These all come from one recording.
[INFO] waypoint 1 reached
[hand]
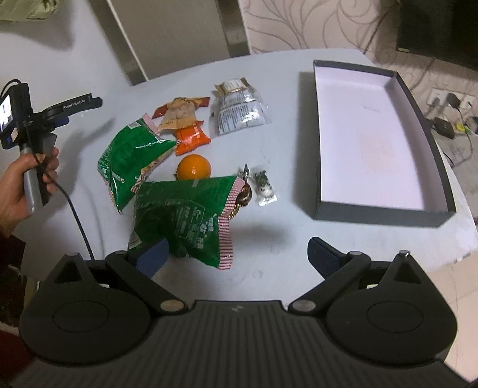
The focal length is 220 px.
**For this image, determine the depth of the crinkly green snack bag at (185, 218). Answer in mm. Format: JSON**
{"estimate_mm": 197}

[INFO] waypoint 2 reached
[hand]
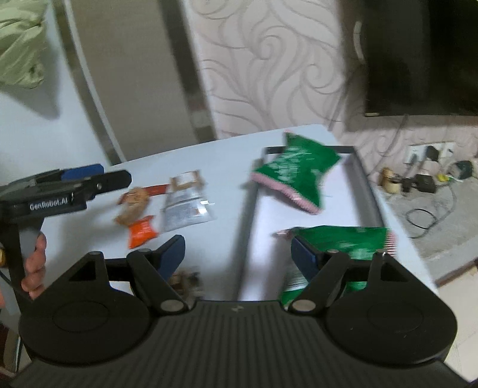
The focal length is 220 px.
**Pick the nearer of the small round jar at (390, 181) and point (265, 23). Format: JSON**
{"estimate": "point (265, 23)"}

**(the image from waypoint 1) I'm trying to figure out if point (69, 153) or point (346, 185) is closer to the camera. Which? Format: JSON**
{"estimate": "point (346, 185)"}

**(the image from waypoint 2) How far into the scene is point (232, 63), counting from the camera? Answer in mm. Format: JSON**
{"estimate_mm": 544}

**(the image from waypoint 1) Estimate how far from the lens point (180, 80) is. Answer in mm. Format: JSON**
{"estimate_mm": 476}

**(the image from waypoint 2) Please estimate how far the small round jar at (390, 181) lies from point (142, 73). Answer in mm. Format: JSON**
{"estimate_mm": 933}

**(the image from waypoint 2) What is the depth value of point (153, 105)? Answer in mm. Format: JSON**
{"estimate_mm": 563}

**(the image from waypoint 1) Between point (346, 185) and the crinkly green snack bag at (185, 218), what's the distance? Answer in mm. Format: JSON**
{"estimate_mm": 186}

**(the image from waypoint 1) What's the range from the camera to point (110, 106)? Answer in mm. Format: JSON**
{"estimate_mm": 499}

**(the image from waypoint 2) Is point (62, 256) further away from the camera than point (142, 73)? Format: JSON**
{"estimate": false}

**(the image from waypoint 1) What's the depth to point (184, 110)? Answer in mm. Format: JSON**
{"estimate_mm": 346}

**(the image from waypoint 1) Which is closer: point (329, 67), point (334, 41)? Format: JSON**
{"estimate": "point (329, 67)"}

